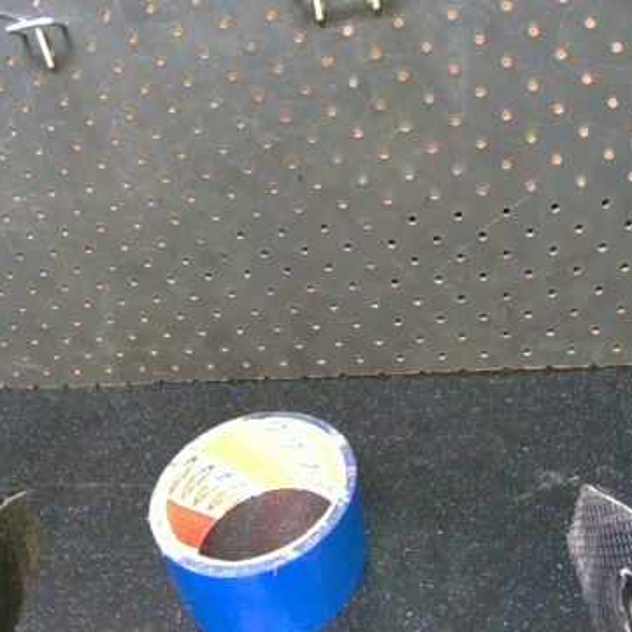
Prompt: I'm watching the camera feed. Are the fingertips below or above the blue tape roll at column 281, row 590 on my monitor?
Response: above

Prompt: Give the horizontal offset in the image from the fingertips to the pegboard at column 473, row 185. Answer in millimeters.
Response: 87mm to the right

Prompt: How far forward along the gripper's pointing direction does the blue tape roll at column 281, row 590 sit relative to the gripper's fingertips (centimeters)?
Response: 6.6cm

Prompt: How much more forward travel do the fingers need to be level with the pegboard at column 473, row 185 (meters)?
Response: 0.238m

